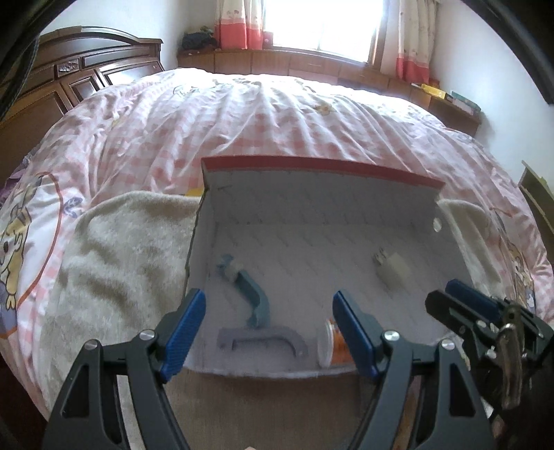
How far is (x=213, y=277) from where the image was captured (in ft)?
0.662

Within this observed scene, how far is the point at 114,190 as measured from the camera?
0.273m

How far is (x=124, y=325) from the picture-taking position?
160mm

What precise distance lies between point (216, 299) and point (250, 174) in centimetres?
12.0

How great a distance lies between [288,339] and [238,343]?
4.3 cm

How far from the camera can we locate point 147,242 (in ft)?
0.711

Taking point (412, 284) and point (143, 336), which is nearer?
point (143, 336)

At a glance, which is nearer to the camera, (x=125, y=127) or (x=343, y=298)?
(x=343, y=298)

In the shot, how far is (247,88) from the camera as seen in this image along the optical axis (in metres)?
0.489

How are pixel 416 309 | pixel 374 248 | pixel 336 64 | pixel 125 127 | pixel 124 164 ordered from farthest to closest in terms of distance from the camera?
pixel 336 64
pixel 125 127
pixel 124 164
pixel 374 248
pixel 416 309

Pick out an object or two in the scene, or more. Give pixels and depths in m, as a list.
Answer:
- grey handle [264,333]: 0.161 m
- orange jar [334,346]: 0.129 m
- cardboard box [322,166]: 0.184 m
- beige towel [114,249]: 0.195 m
- white plug adapter [391,270]: 0.187 m
- blue curved handle [249,298]: 0.185 m

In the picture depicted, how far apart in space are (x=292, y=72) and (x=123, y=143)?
205.5 cm

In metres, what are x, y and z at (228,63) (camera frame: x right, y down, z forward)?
(-0.402, -1.762, 1.599)

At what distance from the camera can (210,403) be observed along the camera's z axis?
0.429 ft

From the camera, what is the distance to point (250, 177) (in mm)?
192

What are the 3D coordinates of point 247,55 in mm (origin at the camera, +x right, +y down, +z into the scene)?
(-209, -1818, 1541)

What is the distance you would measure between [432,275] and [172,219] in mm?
335

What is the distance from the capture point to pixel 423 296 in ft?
0.626
